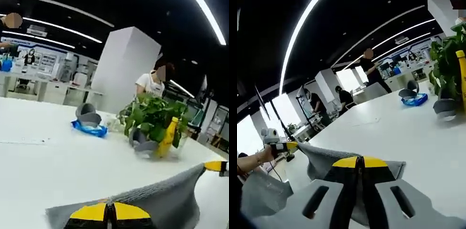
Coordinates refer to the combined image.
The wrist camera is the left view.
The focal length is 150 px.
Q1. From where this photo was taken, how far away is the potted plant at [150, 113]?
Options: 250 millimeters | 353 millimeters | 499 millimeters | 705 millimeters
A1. 705 millimeters

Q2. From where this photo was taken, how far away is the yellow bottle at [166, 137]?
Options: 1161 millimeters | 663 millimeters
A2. 663 millimeters

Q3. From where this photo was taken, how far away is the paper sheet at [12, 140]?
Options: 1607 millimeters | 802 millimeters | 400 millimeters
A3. 400 millimeters

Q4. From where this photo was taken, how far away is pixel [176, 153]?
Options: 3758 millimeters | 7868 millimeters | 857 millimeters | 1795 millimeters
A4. 857 millimeters

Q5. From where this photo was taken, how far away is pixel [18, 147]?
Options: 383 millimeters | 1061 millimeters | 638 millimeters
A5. 383 millimeters

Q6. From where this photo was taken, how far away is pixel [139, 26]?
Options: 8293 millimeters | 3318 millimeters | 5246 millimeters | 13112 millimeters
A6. 3318 millimeters

